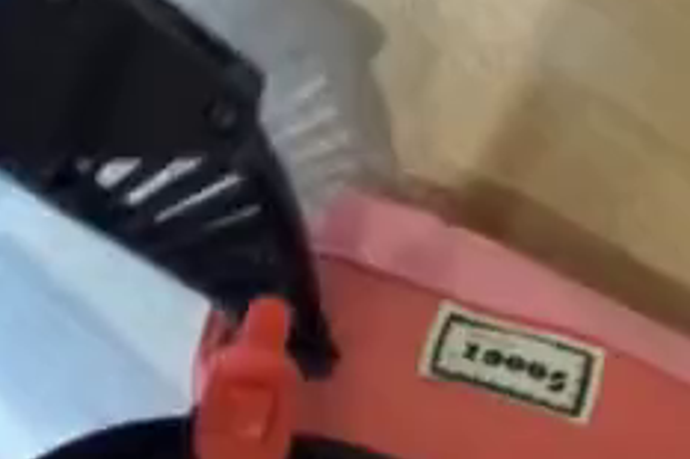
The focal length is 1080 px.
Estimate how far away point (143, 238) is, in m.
0.20
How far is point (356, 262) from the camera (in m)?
0.24
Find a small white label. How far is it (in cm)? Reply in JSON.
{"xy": [540, 368], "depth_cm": 23.3}
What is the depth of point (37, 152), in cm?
18.1
